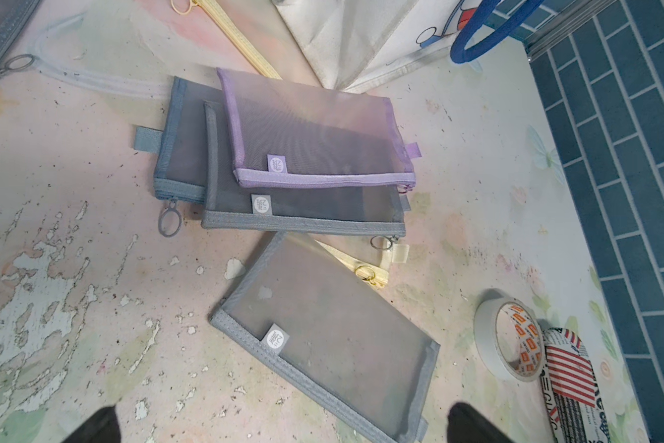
With the grey pouch seen at (312, 321) held still, would the gripper need to move right to line up with it? Yes or no?
Yes.
to line up with the purple-trimmed pouch seen at (312, 138), should the gripper go left or right?
Right.
To reach the purple-trimmed pouch seen at (312, 138) in this image, which way should the grey pouch seen at (312, 321) go vertically?
Up.
